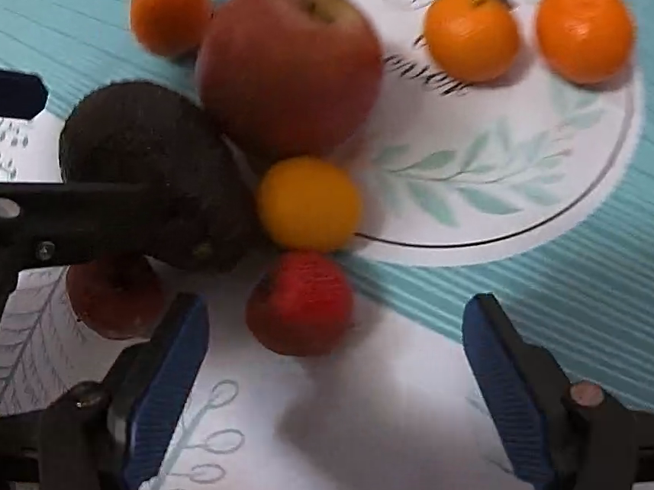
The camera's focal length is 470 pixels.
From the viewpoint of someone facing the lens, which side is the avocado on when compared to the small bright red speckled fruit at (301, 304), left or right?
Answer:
Right.
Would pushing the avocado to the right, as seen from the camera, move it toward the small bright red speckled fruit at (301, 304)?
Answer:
Yes.
